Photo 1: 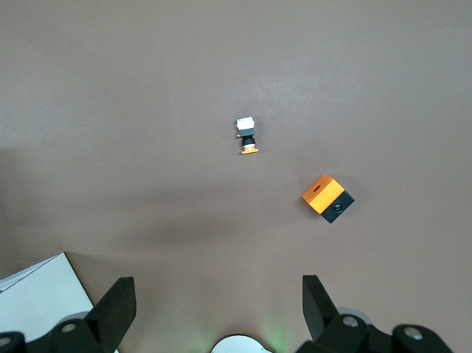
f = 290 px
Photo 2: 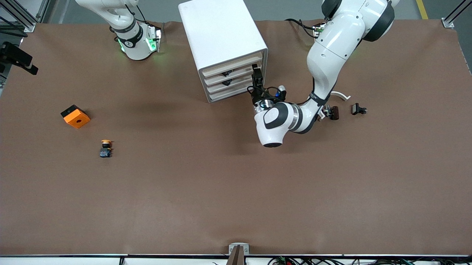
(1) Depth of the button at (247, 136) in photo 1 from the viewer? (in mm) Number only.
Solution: 614
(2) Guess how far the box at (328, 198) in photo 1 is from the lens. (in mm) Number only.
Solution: 578
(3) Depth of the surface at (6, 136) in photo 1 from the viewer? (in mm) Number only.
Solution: 643
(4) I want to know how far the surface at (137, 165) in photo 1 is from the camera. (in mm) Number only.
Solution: 650
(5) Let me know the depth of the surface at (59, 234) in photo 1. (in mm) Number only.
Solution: 678
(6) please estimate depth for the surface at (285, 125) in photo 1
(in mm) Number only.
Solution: 631
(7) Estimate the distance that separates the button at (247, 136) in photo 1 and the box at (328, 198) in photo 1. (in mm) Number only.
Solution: 213
